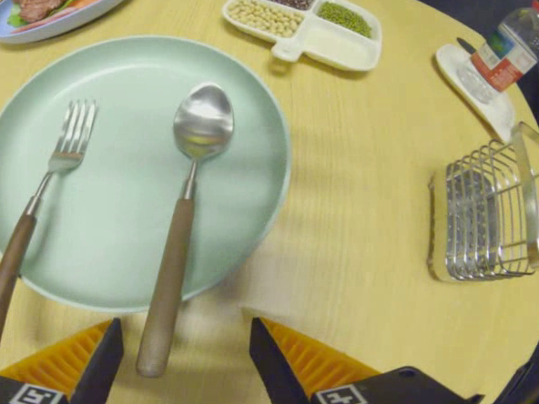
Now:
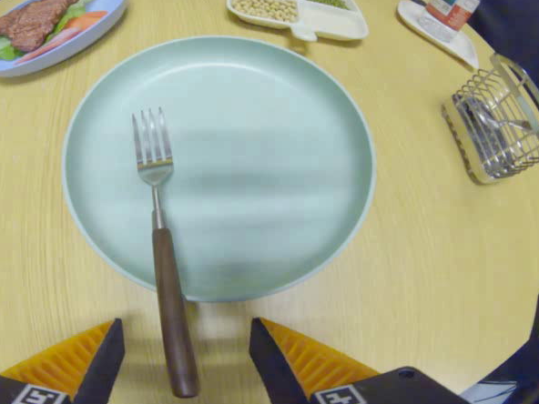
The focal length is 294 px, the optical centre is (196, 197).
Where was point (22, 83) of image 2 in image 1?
[15, 50]
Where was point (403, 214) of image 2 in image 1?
[303, 281]
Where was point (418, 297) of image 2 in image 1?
hidden
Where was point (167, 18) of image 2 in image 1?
[165, 12]
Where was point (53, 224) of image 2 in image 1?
out of view
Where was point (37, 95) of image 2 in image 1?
[19, 65]
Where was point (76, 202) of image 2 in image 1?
out of view
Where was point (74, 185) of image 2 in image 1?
out of view
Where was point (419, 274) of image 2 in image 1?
hidden
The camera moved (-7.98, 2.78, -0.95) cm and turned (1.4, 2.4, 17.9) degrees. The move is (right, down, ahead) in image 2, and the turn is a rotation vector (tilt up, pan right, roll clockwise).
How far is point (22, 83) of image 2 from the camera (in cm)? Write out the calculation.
Same point in image 1: (15, 50)
Lens distortion: too large to triangulate
Estimated depth ≈ 24.7 cm
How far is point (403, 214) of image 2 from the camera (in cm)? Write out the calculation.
Same point in image 1: (303, 281)
Lens distortion: too large to triangulate
Estimated depth ≈ 17.9 cm
